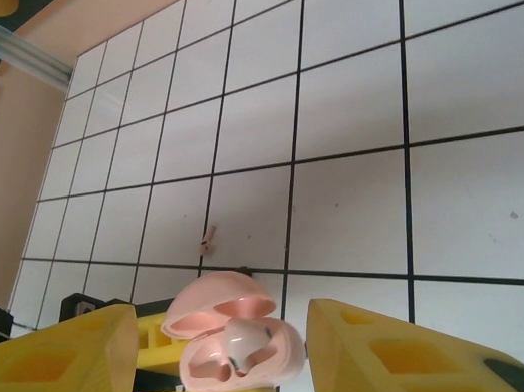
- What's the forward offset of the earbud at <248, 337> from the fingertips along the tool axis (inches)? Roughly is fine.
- Still 1 in.
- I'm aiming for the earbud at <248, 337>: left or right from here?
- Right, I think.
